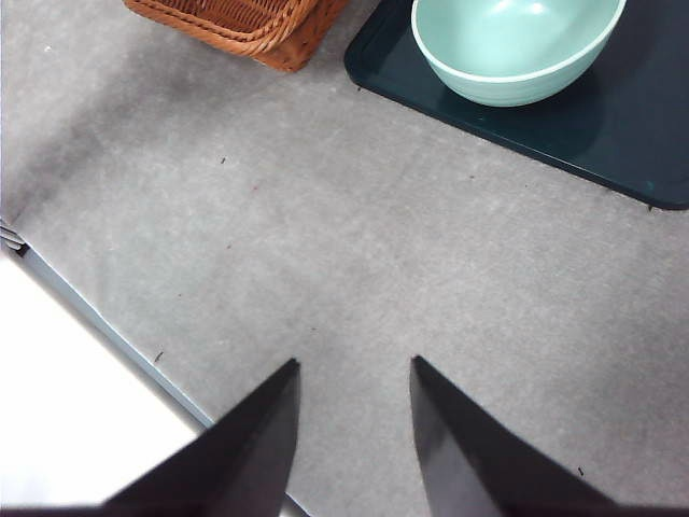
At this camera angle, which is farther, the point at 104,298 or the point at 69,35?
the point at 69,35

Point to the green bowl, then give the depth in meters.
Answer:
(511, 49), 0.339 meters

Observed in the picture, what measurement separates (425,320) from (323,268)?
0.257 ft

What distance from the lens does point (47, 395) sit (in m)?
0.363

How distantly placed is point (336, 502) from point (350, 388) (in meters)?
0.063

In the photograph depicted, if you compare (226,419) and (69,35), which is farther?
(69,35)

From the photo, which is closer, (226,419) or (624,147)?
(226,419)

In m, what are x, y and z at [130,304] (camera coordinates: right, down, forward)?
(-0.168, 0.036, 0.368)

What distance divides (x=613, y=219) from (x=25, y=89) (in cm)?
56.4

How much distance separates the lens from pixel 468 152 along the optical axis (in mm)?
326

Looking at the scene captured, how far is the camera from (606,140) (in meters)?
0.296

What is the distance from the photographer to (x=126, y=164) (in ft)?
1.386

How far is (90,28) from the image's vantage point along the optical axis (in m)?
0.510

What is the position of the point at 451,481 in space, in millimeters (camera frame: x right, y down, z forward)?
(18, 40, 87)

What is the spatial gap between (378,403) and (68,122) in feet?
1.317

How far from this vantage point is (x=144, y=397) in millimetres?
338

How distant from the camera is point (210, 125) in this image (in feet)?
1.339

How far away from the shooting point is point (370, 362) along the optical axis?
297 millimetres
